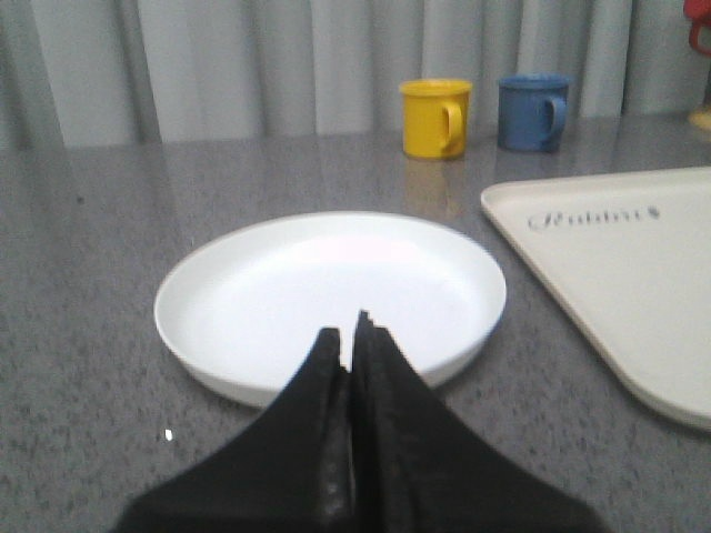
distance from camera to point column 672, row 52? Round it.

about 70 centimeters

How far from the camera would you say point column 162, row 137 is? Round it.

about 70 centimeters

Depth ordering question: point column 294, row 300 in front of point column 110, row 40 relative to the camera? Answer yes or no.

yes

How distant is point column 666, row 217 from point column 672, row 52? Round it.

about 42 centimeters

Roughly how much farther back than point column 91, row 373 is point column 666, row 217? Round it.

about 13 centimeters

